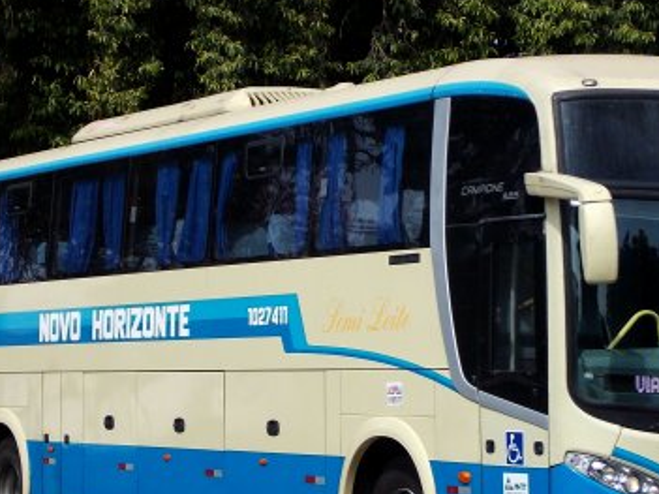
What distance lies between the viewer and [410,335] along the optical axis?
12925mm

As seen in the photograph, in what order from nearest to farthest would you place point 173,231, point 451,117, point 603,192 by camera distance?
1. point 603,192
2. point 451,117
3. point 173,231

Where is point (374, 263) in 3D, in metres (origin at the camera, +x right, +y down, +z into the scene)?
(0.32, 0.12, 13.35)

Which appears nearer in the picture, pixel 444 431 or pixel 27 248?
pixel 444 431

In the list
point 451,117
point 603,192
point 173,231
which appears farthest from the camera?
point 173,231

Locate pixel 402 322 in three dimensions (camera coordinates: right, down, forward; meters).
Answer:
(0.50, 0.52, 13.01)

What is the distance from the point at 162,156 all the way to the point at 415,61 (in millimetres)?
8966

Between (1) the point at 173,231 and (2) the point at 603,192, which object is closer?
(2) the point at 603,192

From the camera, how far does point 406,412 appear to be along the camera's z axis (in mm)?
12993

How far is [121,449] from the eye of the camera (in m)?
16.7

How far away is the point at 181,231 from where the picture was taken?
52.0 ft

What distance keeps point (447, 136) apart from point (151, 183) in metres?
4.42

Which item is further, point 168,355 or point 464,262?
point 168,355

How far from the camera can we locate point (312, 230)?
14117 mm

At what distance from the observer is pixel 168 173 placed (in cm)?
1623

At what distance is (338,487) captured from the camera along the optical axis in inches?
536

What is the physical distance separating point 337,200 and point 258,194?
1.23m

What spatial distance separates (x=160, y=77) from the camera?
2537 cm

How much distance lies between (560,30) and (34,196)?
316 inches

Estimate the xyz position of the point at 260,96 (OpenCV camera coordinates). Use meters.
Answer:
(-0.59, -1.29, 16.25)

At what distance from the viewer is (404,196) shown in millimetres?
13071

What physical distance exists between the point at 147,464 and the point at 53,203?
120 inches

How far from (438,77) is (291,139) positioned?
1.91 meters
